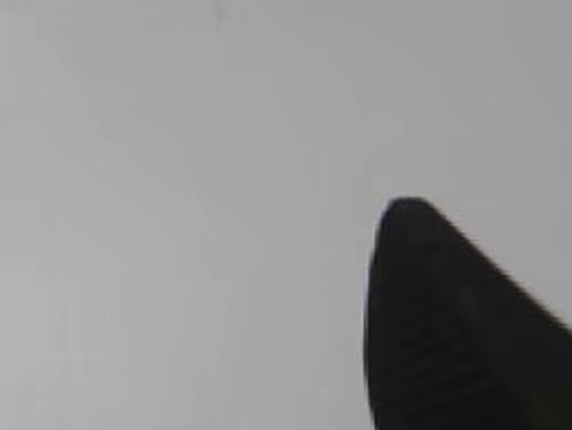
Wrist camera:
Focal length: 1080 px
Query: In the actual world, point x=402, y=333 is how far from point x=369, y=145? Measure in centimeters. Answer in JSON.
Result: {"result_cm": 29.1}
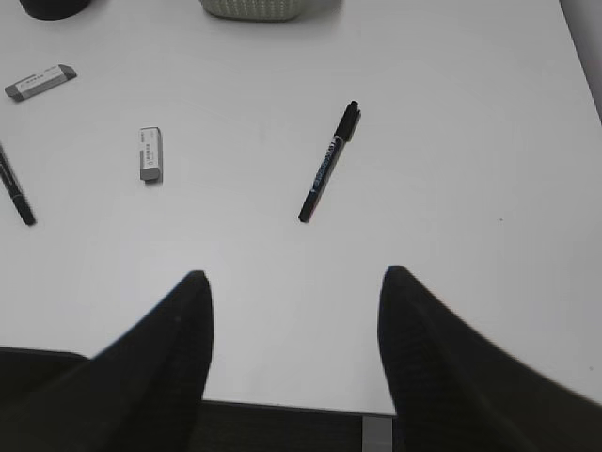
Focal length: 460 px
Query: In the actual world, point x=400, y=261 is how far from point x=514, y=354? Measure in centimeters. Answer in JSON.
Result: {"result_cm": 10.0}
